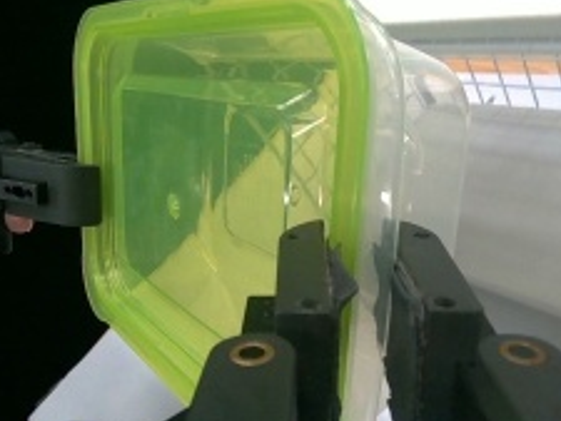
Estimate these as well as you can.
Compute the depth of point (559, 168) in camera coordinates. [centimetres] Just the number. 35.3
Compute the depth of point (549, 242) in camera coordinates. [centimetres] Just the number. 32.3
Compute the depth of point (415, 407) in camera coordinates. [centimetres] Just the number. 7.4
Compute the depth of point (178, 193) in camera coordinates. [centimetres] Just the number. 21.0
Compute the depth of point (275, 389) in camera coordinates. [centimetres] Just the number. 6.2
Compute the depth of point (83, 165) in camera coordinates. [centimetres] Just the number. 22.2
